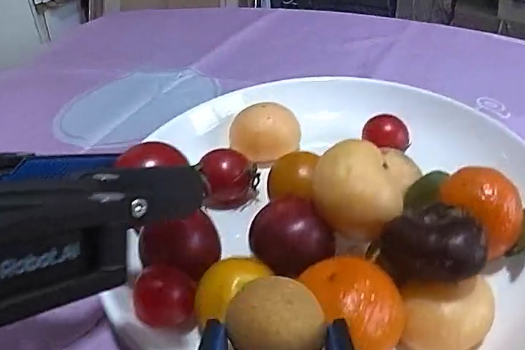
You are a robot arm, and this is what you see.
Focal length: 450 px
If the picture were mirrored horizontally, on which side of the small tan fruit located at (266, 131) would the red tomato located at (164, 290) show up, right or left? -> right
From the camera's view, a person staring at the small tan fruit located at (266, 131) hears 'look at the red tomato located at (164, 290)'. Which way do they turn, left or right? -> left
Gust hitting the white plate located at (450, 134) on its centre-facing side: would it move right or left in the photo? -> right
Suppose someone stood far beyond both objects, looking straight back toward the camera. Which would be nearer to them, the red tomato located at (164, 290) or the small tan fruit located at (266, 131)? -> the small tan fruit
